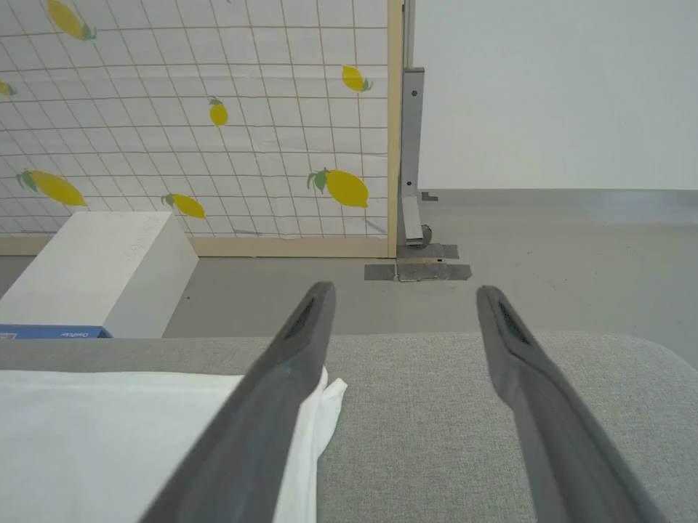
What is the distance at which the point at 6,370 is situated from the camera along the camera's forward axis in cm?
31.7

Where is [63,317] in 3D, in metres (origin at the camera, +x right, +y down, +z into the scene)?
(-0.467, 0.093, 0.636)

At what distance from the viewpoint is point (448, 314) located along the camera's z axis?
2.415ft

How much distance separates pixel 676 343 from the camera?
2.096 feet

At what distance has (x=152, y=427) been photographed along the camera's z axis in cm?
26.7

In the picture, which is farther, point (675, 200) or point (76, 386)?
point (675, 200)

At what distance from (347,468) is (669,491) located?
8.49 inches

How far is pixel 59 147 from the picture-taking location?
2.346 ft

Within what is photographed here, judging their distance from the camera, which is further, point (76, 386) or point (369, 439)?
point (76, 386)

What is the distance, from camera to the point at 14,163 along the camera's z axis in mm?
751

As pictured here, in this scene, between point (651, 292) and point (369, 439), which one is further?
point (651, 292)

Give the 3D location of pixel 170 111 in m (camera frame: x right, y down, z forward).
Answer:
(-0.301, -0.255, 0.643)

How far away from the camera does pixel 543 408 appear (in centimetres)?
6.6

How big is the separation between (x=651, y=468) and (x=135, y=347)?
418 mm

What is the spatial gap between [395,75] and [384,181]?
0.652 feet

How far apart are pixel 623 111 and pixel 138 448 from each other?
0.976m

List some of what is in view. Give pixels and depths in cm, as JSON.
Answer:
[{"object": "white box", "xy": [96, 269], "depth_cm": 70.8}, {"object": "grey floor", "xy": [655, 255], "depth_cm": 79.1}, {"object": "plain white panel", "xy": [619, 87], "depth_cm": 67.2}, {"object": "lemon panel", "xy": [147, 109], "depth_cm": 64.3}, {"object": "counter", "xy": [437, 421], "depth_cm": 25.4}, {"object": "shirt", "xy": [74, 428], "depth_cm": 27.0}]

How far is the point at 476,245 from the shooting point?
86.5 centimetres
